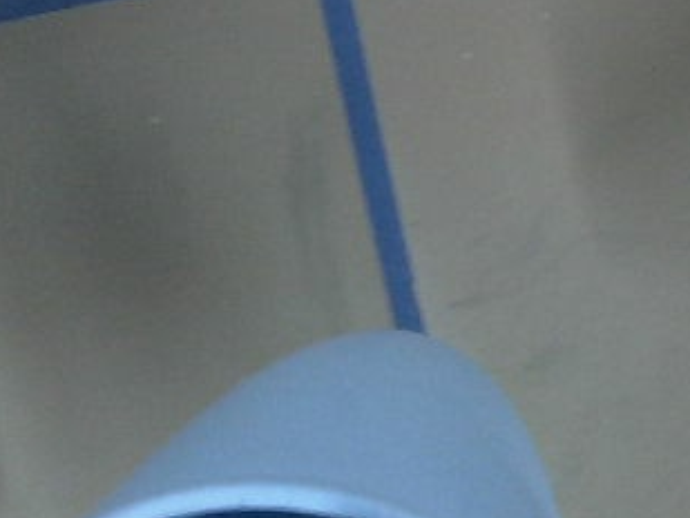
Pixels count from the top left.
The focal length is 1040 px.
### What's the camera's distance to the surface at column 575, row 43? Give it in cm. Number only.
30.1

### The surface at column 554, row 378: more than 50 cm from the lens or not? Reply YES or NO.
NO.

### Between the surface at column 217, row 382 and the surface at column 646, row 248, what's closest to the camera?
surface at column 646, row 248

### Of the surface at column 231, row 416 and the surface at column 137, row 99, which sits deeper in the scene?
surface at column 137, row 99

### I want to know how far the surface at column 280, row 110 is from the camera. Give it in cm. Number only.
32.9

